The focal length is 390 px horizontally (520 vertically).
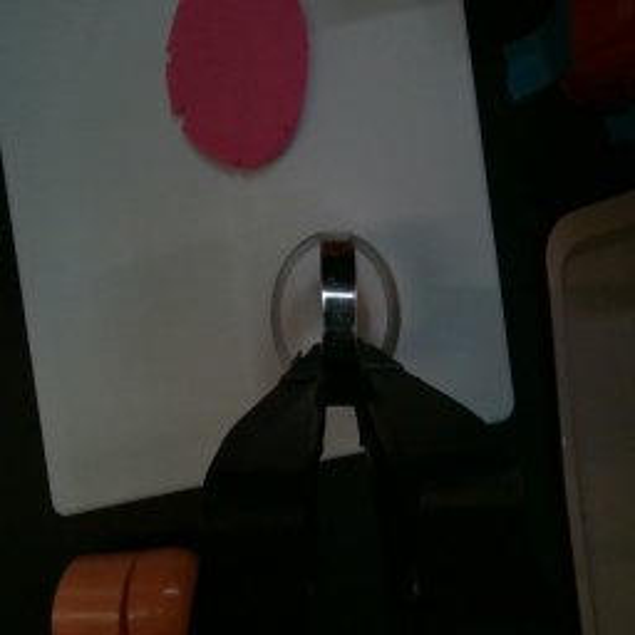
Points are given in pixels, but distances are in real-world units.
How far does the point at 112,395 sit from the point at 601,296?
30.3 cm

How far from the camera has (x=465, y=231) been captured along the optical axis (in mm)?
230

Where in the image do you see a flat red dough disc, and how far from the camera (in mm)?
(239, 73), 222 mm

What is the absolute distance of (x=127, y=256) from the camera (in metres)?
0.235

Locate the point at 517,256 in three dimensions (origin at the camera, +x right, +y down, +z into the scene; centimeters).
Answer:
(12.0, -2.7, 23.1)

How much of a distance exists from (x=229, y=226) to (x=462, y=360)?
153 mm

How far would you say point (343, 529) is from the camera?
0.243 m

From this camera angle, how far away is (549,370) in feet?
0.769

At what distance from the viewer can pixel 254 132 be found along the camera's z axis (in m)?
0.222

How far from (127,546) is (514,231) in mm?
282

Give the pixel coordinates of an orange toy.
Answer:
(125, 599)

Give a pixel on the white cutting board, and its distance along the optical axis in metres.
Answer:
(150, 301), 0.237 metres

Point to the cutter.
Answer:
(331, 281)

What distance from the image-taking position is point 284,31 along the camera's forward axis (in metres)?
0.220

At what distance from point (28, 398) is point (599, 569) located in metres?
0.366

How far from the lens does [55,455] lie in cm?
24.3

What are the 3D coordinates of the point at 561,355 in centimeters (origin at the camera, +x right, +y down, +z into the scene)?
(14.6, 1.7, 23.0)

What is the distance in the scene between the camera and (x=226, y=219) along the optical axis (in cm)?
23.3
